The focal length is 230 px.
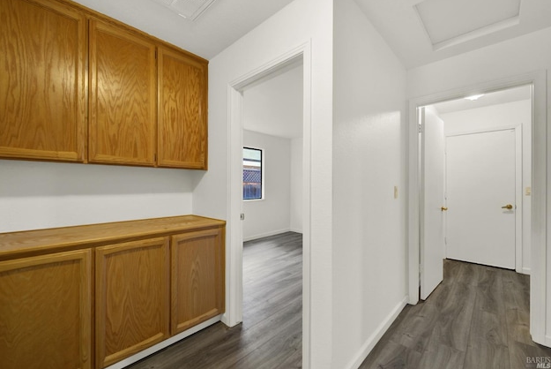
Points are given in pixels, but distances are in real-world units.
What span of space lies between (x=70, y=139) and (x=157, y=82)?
2.54 ft

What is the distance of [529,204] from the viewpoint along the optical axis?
317 cm

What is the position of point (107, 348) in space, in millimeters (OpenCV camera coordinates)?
(-1058, 1033, 1459)

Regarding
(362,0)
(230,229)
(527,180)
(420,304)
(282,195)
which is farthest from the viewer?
(282,195)

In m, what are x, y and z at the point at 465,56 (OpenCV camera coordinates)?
(1.76, -1.19, 2.15)

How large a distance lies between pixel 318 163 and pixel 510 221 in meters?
3.82

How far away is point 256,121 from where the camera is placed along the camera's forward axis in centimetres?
445

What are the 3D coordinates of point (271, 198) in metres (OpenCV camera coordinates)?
(-0.09, 0.34, 5.82)

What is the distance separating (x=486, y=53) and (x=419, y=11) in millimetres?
902

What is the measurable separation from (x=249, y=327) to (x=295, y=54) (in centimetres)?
216

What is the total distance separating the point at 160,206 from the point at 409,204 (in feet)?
8.33

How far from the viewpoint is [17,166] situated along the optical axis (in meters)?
1.56

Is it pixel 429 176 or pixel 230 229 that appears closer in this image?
pixel 230 229

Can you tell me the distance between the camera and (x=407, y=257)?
2425 mm

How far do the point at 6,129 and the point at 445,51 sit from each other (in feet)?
11.0

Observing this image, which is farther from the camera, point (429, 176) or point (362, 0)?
point (429, 176)

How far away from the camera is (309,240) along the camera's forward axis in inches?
54.7

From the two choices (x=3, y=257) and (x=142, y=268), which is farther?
(x=142, y=268)

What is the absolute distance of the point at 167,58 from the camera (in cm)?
198

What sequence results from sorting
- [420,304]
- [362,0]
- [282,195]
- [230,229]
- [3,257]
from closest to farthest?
[3,257] → [362,0] → [230,229] → [420,304] → [282,195]

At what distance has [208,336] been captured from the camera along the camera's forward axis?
1.88m

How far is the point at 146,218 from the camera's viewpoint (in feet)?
7.11

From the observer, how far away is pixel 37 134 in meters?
1.41
